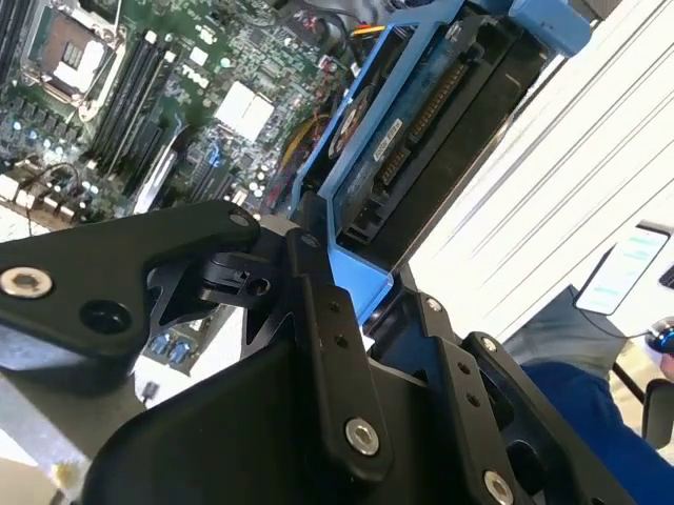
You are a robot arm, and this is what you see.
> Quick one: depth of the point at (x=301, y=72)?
Somewhere near 400 mm.
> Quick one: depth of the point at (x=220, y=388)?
Somewhere near 69 mm.
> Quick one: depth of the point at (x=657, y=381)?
Somewhere near 930 mm.
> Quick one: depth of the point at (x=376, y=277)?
Somewhere near 130 mm.
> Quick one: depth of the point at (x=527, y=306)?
Somewhere near 566 mm.
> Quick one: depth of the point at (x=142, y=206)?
Somewhere near 389 mm.
